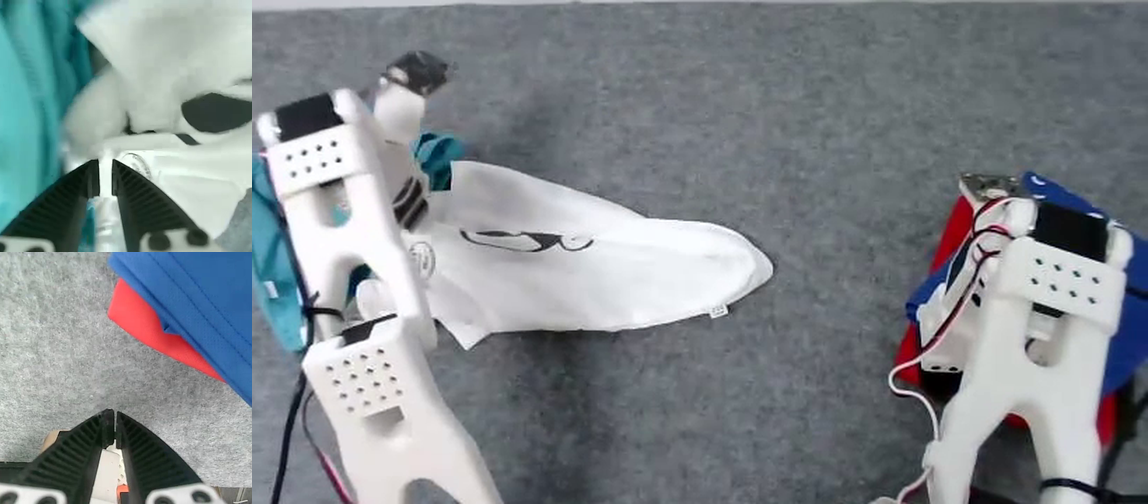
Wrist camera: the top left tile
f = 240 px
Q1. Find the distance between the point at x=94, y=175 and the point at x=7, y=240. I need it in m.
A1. Estimated: 0.057 m.

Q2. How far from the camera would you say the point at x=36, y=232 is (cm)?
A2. That's 8.1 cm.

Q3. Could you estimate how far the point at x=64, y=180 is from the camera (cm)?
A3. 11.3 cm.

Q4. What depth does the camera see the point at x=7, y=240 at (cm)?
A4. It's 7.2 cm away.

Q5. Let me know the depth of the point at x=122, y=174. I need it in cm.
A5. 12.0 cm or so.

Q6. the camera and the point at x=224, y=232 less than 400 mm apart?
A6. Yep.

